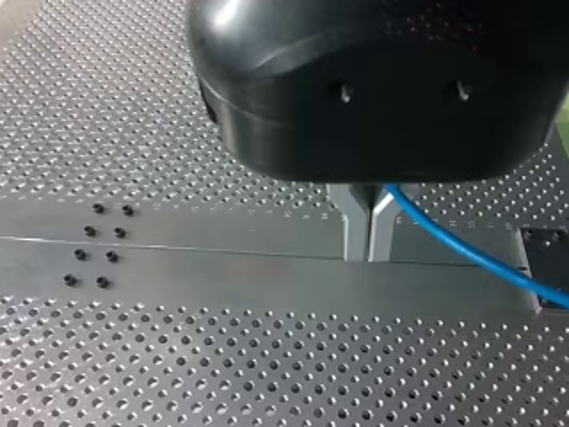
Input: How far away from the viewer does the surface at column 77, row 56 sit?
(1) 1252 millimeters
(2) 765 millimeters
Output: 2
Input: Which is at less depth: the surface at column 9, row 20 or the surface at column 166, row 196?
(1) the surface at column 166, row 196
(2) the surface at column 9, row 20
Output: 1
Input: Could you estimate how far the surface at column 452, row 212 is from the camera?
(1) 584 millimeters
(2) 1838 millimeters
(3) 1036 millimeters
(4) 3260 millimeters
Output: 1
Input: What's the range from the camera to the surface at column 82, row 280?
(1) 526 millimeters
(2) 786 millimeters
Output: 1
Input: Does the surface at column 48, row 376 fall at a range of less than 750 millimeters from the camera?
(1) No
(2) Yes
Output: 2
